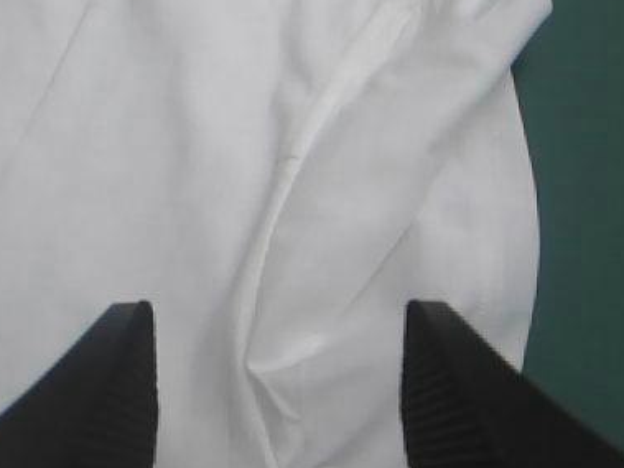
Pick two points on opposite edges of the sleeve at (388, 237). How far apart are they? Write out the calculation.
Actual size ≈ 9.0 cm
Edge pixels: (278, 214), (534, 269)
Size in pixels = sqrt((534 - 278)^2 + (269 - 214)^2) = 262 px
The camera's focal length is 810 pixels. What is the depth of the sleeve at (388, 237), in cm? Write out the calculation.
Depth = focal length * actual size / size in pixels = 810 * 9.0 / 262 = 27.8 cm
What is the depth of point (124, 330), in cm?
10.7
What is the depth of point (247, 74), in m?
0.317
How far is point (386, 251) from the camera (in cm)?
28.6
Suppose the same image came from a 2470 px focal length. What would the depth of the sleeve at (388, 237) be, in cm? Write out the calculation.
Depth = focal length * actual size / size in pixels = 2470 * 9.0 / 262 = 84.8 cm
